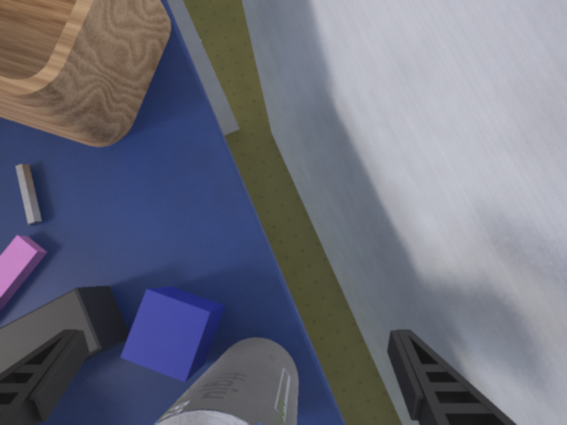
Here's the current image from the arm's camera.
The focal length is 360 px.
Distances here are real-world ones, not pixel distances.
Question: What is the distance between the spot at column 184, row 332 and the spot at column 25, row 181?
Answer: 6.5 in

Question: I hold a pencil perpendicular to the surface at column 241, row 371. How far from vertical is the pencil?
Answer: 90 deg

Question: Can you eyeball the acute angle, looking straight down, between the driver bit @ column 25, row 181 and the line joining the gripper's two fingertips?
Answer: 71 deg

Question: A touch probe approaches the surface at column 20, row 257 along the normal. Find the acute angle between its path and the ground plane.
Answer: 90 deg

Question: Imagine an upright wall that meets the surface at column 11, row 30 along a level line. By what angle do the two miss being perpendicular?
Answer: 0 deg

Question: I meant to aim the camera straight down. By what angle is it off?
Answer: 10 deg

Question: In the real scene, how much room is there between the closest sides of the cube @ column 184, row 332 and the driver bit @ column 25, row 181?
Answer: 4.1 in

